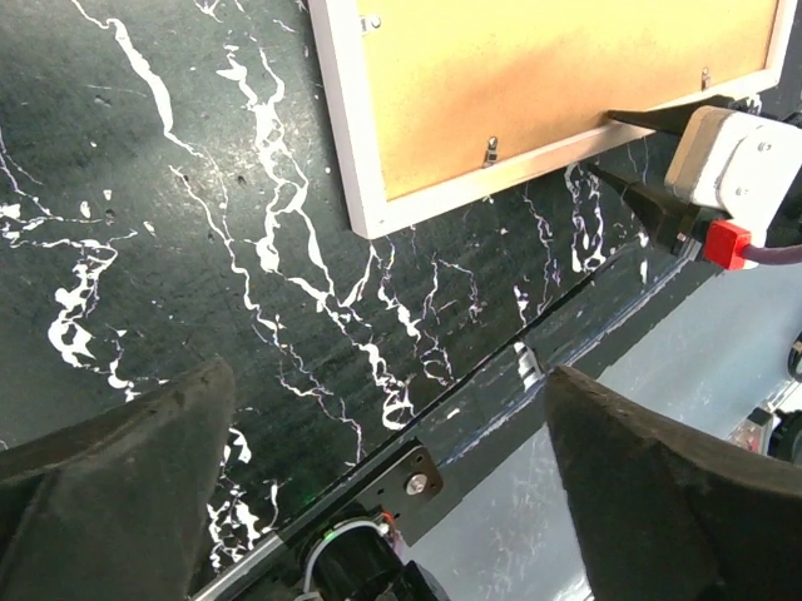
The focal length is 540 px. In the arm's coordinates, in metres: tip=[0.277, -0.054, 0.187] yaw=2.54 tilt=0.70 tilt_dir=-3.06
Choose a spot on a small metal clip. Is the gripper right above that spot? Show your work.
Small metal clip: at (493, 140)
Going straight down, the gripper lands at: (208, 217)
Offset right in the image ≈ 0.179 m
Offset up in the image ≈ 0.024 m
Image right, in the arm's axes = (cos(yaw), sin(yaw)) = (cos(2.54), sin(2.54)) = (-0.824, 0.566)
Image up, in the arm's axes = (-sin(yaw), cos(yaw)) = (-0.566, -0.824)
Move = offset right × image right + offset up × image up = 0.179 × (-0.824, 0.566) + 0.024 × (-0.566, -0.824) = (-0.161, 0.082) m
Goal = tip + move = (0.277, -0.054) + (-0.161, 0.082) = (0.116, 0.028) m
Length of the move = √((-0.161)² + 0.082²) = 0.181 m
Lined up (within 0.02 m)? 0.181 ≥ 0.02, so no
